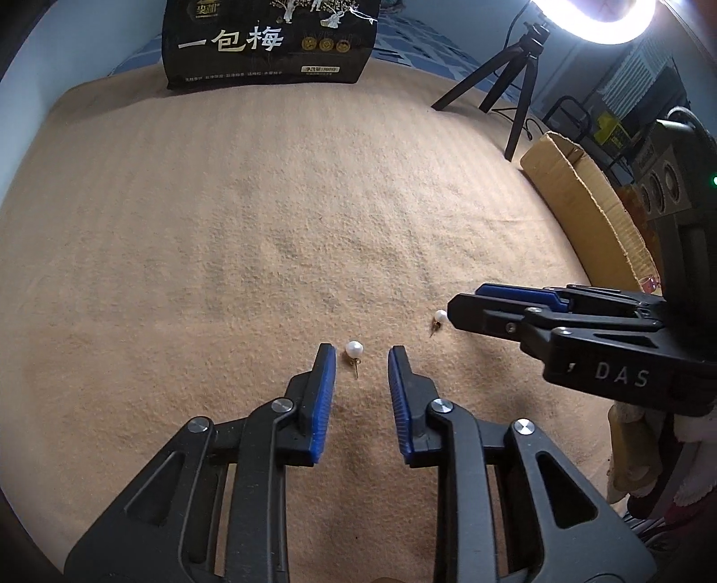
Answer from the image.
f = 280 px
Q: What's the z-distance of the black tripod near (529, 84) from the camera?
A: 0.229m.
Q: What's the z-distance of the point at (181, 375) from the camera?
A: 0.112m.
Q: What's the z-distance of the open cardboard box near (583, 193) from the camera?
A: 0.213m.
Q: What's the z-distance of the tan blanket near (268, 215) from the camera?
A: 0.164m.
Q: What's the z-distance of the point at (354, 201) from the camera?
A: 0.187m.
Q: What's the z-distance of the point at (131, 317) from the camera?
A: 0.113m.
Q: Can you tell me which is farther away, the point at (525, 371) or the point at (278, 329)?
A: The point at (525, 371).
